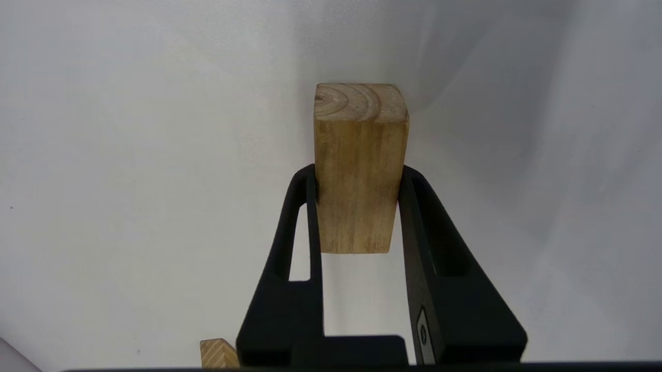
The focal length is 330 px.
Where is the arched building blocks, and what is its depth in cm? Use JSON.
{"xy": [359, 165], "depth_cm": 10.6}
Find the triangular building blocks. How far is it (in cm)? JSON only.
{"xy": [218, 354], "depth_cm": 26.9}
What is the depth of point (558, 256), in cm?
16.5
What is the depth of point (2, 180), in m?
0.197
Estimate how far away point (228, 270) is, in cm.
21.5
